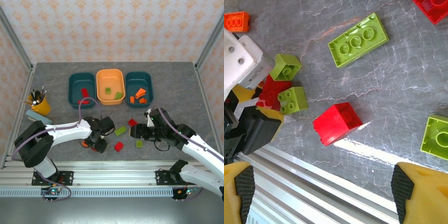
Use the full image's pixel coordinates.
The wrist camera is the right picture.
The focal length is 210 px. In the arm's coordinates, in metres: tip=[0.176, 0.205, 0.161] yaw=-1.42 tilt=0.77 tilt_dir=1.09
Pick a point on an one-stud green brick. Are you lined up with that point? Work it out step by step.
One-stud green brick: at (447, 138)
Going straight down, the gripper lands at: (415, 123)
Offset right in the image ~ 0.029 m
Offset up in the image ~ -0.007 m
Image right, in the arm's axes = (cos(yaw), sin(yaw)) = (cos(-1.42), sin(-1.42)) = (0.150, -0.989)
Image up, in the arm's axes = (-sin(yaw), cos(yaw)) = (0.989, 0.150)
Move = offset right * image right + offset up * image up = 0.029 * (0.150, -0.989) + (-0.007) * (0.989, 0.150) = (-0.003, -0.030) m
Goal = tip + move = (0.176, 0.205) + (-0.003, -0.030) = (0.173, 0.175) m
Distance to move = sqrt((-0.003)**2 + (-0.030)**2) = 0.030 m
Lined up (within 0.02 m)? 0.030 >= 0.02, so no
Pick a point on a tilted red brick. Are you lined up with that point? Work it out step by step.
Tilted red brick: at (336, 121)
Going straight down, the gripper lands at: (415, 123)
Offset right in the image ~ -0.071 m
Offset up in the image ~ -0.001 m
Image right, in the arm's axes = (cos(yaw), sin(yaw)) = (cos(-1.42), sin(-1.42)) = (0.150, -0.989)
Image up, in the arm's axes = (-sin(yaw), cos(yaw)) = (0.989, 0.150)
Move = offset right * image right + offset up * image up = -0.071 * (0.150, -0.989) + (-0.001) * (0.989, 0.150) = (-0.012, 0.070) m
Goal = tip + move = (0.176, 0.205) + (-0.012, 0.070) = (0.164, 0.275) m
Distance to move = sqrt((-0.012)**2 + 0.070**2) = 0.071 m
Lined up (within 0.02 m)? 0.071 >= 0.02, so no
